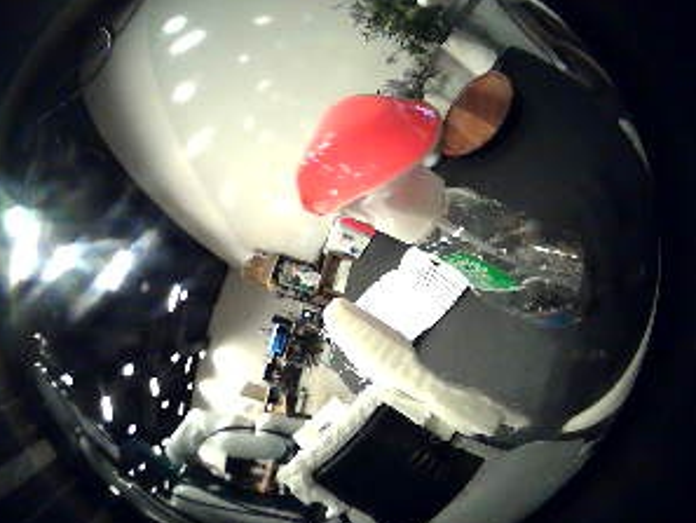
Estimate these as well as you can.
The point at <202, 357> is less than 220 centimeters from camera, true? no
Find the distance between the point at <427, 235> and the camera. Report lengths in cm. approx. 7 centimeters
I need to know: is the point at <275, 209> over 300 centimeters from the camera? no
